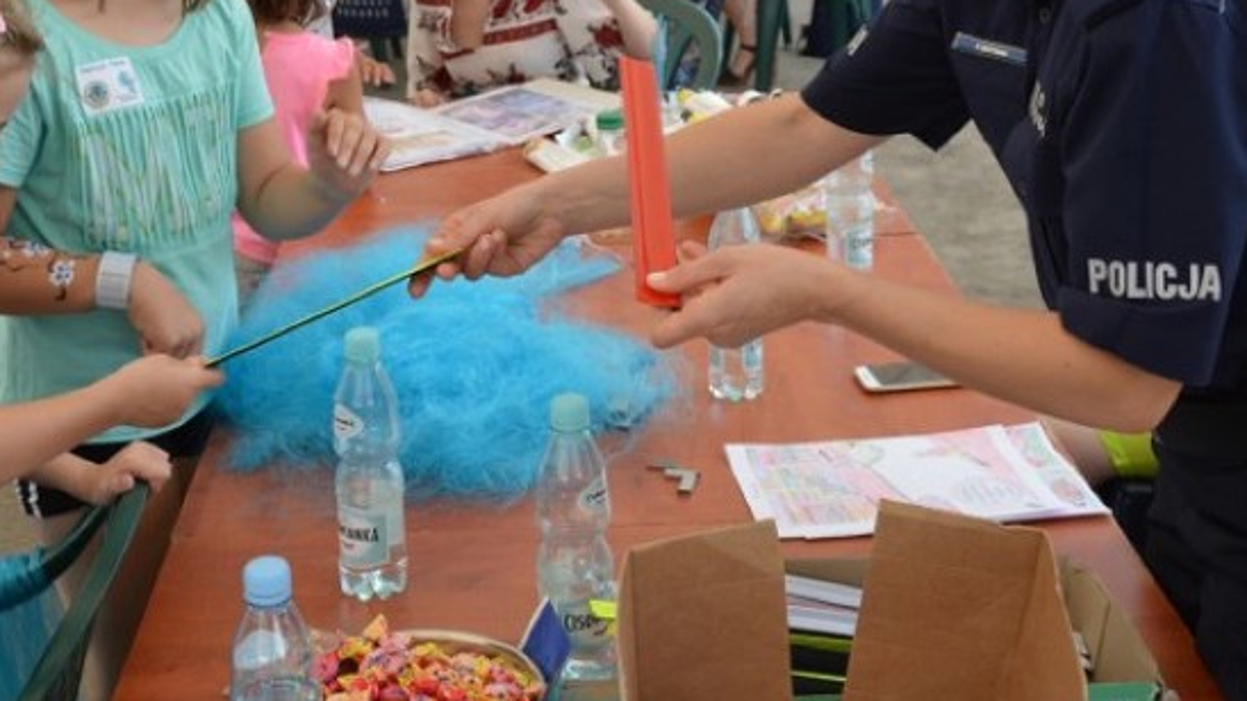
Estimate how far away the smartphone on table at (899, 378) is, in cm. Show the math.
Edges: (859, 388), (952, 381)
True size: about 13.0 cm
Apparent size = sqrt((952 - 859)^2 + (388 - 381)^2) = 93 px
Focal length: about 1890 px
Distance from the camera = focal length * true size / apparent size = 1890 * 13.0 / 93 = 264.2 cm
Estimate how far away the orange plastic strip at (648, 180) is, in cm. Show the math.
Edges: (638, 59), (661, 307)
True size: about 23.4 cm
Apparent size = sqrt((661 - 638)^2 + (307 - 59)^2) = 249 px
Distance from the camera = focal length * true size / apparent size = 1890 * 23.4 / 249 = 177.6 cm
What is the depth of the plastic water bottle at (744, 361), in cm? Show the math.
Edges: (736, 209), (735, 402)
True size: about 27.0 cm
Apparent size = sqrt((736 - 735)^2 + (402 - 209)^2) = 193 px
Distance from the camera = focal length * true size / apparent size = 1890 * 27.0 / 193 = 264.4 cm
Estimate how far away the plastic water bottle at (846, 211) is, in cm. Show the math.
Edges: (862, 155), (867, 270)
True size: about 19.6 cm
Apparent size = sqrt((867 - 862)^2 + (270 - 155)^2) = 115 px
Distance from the camera = focal length * true size / apparent size = 1890 * 19.6 / 115 = 322.1 cm
